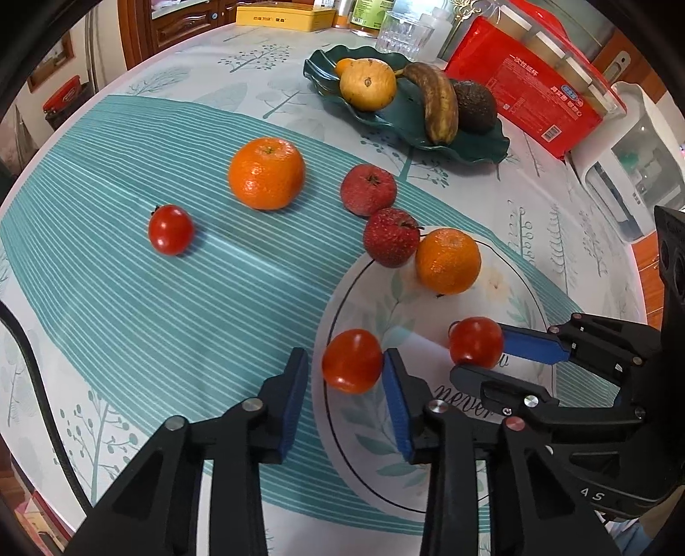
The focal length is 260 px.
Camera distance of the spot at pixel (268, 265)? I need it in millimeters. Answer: 139
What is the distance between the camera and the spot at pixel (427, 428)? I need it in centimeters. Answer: 7.3
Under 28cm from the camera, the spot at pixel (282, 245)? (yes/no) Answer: yes
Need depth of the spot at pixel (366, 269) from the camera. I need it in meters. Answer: 0.153
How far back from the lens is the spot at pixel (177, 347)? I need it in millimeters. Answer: 115
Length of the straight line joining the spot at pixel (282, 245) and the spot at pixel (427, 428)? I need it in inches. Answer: 4.7
